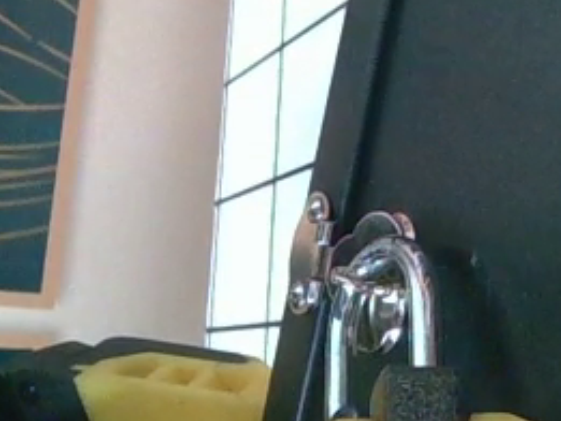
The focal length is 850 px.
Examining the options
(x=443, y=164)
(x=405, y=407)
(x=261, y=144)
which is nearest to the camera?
(x=405, y=407)

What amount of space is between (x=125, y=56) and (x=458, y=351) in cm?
67.3

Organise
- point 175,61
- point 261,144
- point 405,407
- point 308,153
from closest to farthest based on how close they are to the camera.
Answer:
point 405,407
point 308,153
point 261,144
point 175,61

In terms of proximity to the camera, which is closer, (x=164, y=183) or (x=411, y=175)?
(x=411, y=175)

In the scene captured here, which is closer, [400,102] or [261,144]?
[400,102]

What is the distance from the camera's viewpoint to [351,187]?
0.15m

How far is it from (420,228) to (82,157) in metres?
0.62

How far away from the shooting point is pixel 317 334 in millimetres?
155

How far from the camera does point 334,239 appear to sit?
0.485 feet

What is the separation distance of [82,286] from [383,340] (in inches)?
24.21

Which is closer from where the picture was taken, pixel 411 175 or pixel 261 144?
pixel 411 175

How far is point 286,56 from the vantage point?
24.11 inches

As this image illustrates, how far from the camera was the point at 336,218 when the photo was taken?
0.490 feet

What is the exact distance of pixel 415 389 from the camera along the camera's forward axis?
0.289 ft

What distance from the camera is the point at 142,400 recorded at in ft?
0.63

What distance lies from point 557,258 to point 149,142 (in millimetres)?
664

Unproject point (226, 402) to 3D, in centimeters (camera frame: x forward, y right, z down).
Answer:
(18.6, -1.1, 4.1)

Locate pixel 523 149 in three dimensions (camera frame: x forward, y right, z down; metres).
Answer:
(0.117, 0.034, -0.009)

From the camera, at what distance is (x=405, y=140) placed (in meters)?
0.14

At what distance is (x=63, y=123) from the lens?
72.8cm

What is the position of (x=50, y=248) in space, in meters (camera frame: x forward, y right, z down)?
(0.709, -0.180, 0.029)

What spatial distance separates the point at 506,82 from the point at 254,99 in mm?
539

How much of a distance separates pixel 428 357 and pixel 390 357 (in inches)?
0.87
